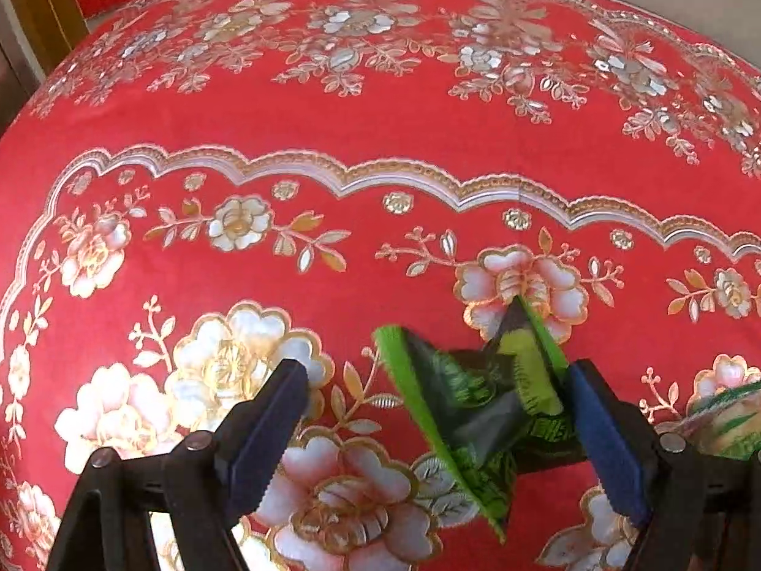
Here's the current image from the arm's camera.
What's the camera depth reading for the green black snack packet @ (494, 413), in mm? 94
